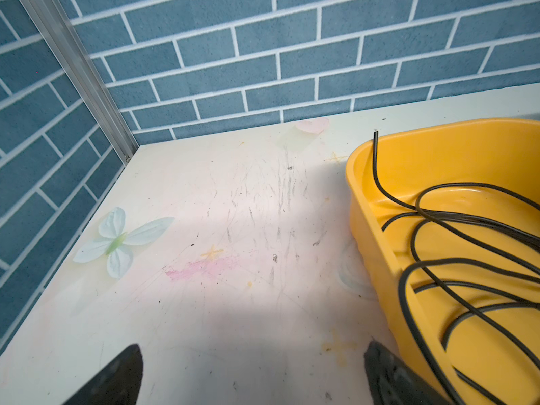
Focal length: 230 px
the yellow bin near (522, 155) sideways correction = Right 22.3cm.
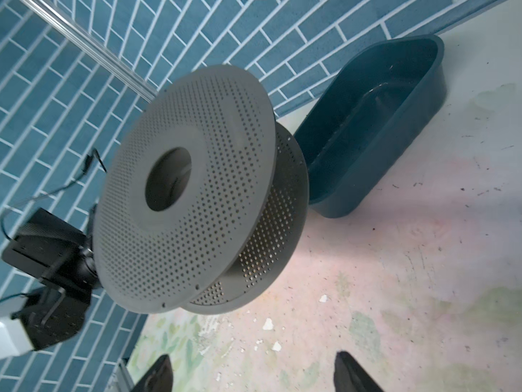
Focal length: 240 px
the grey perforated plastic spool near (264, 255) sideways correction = Right 1.4cm.
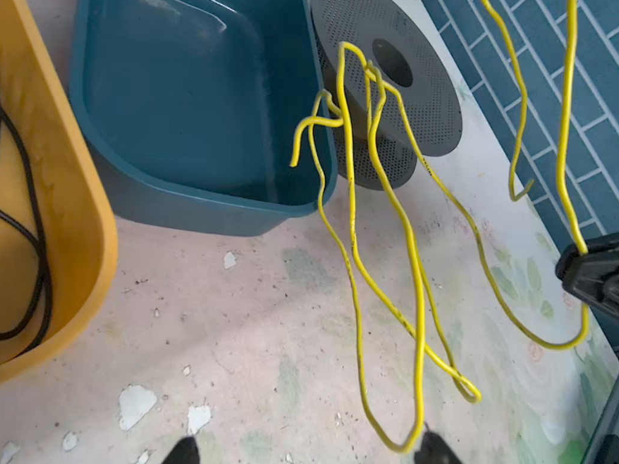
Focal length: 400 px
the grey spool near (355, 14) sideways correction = Right 5.2cm.
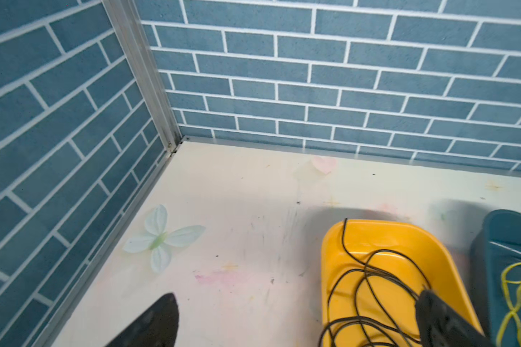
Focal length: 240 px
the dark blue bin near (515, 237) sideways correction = Right 34.6cm.
